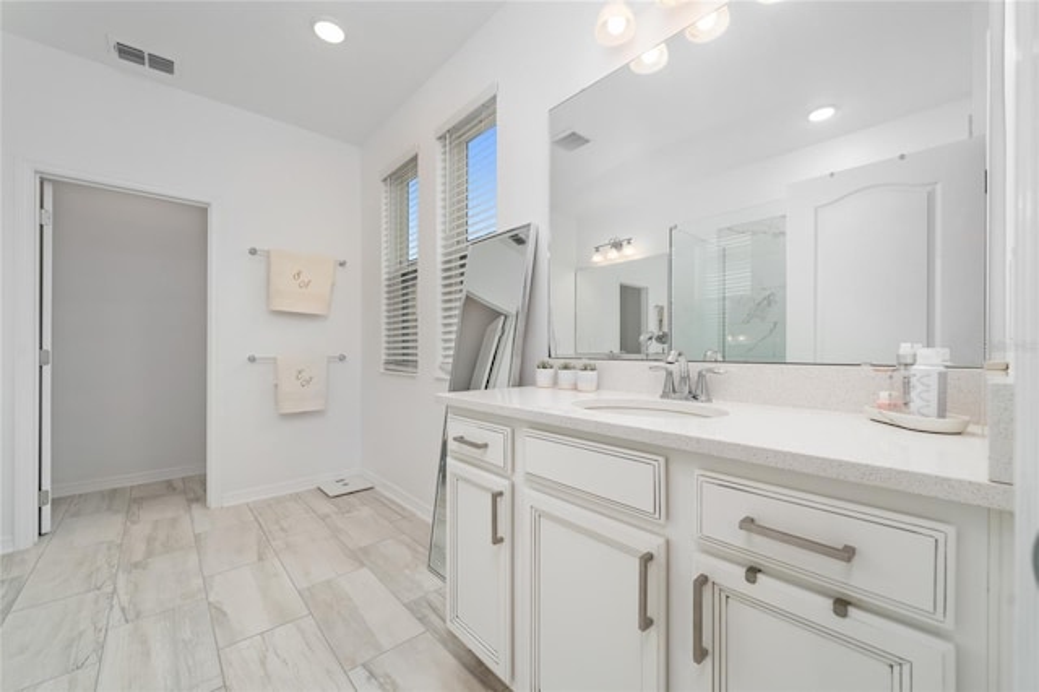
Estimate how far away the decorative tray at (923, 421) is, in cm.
71.9
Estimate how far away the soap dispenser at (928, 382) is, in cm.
75.5
